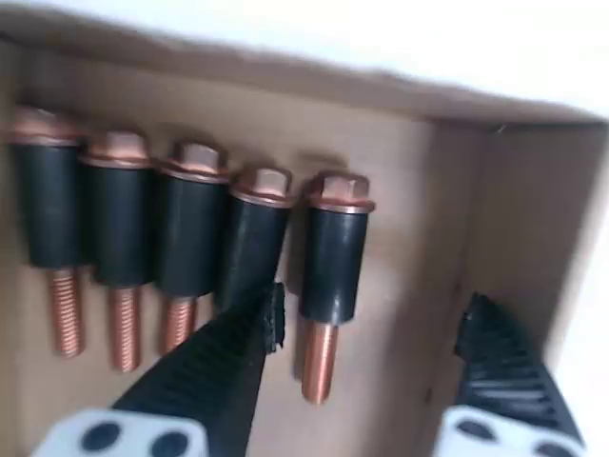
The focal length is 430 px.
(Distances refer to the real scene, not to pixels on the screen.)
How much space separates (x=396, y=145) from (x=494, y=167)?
2.9cm

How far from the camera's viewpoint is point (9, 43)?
11.2 cm

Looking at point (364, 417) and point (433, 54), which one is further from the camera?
point (364, 417)

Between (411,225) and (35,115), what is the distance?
10.9cm

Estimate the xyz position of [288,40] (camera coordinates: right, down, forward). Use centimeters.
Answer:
(-0.5, -3.5, 8.0)

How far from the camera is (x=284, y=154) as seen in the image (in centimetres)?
12.9

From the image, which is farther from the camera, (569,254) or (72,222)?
(72,222)

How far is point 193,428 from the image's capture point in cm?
7.3

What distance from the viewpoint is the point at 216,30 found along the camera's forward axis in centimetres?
7.9

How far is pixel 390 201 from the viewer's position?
13.5cm

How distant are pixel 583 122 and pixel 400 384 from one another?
0.332ft

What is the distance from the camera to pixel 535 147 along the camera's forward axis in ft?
0.35

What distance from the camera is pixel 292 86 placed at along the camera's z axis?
0.361 ft

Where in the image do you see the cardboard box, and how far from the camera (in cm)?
[514, 208], 11.3 cm

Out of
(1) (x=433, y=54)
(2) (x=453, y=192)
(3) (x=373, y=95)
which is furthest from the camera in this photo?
(2) (x=453, y=192)

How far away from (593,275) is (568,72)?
0.04m

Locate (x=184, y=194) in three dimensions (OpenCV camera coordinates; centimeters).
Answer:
(-3.5, -0.9, 11.5)

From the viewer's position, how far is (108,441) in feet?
0.23

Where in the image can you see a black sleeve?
(335, 253)

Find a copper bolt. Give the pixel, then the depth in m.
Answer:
[322,356], 0.138 m
